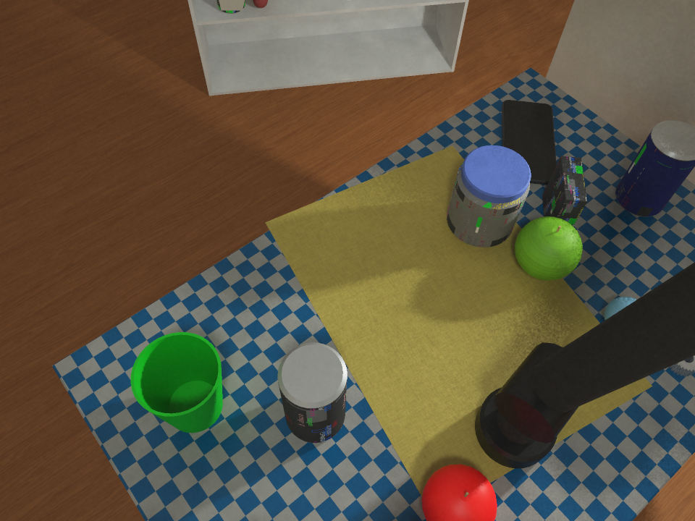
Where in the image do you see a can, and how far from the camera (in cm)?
[313,391], 57.2 cm

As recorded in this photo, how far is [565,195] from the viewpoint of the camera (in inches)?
29.60

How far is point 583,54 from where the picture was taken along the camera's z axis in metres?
1.003

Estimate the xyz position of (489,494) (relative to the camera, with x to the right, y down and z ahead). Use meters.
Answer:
(0.135, 0.223, 0.588)

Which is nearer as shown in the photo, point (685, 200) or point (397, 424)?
point (397, 424)

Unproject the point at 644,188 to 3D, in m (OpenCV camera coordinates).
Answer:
(0.383, -0.093, 0.796)

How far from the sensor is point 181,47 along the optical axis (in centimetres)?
210.3

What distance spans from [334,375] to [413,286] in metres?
0.229

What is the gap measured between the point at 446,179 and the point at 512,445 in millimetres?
385

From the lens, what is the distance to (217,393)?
24.23 inches

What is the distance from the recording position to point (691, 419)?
69.1 cm

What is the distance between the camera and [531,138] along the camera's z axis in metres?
0.902

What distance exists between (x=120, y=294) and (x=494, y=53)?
57.19 inches

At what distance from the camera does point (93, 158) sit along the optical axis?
1.834 metres

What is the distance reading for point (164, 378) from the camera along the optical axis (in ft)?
2.180

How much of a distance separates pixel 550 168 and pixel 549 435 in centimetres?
44.6

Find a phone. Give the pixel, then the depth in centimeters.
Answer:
(531,136), 90.4 centimeters

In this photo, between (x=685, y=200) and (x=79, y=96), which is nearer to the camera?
(x=685, y=200)

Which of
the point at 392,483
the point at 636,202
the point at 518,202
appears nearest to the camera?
the point at 392,483
